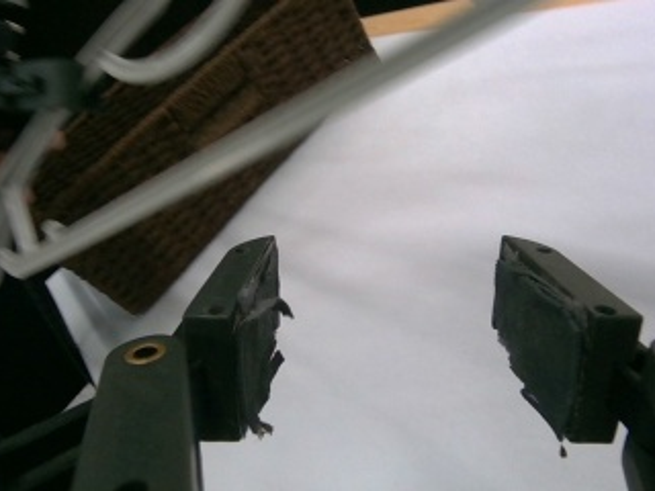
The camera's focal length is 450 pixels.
Give me the range from the camera to the point at 557,160.
27.6 cm
How distant is the point at 557,160 from the point at 170,275?
33.7 cm
What's the straight distance from the point at 576,123 over to the point at 359,330?
19.9 cm
How far is the point at 420,193 located from the point at 522,76?
13.5 cm
Judging by depth only, is the point at 522,76 nearer to the viewer than the point at 576,123? Yes or no?
no
The point at 359,330 — depth?
27.4 cm
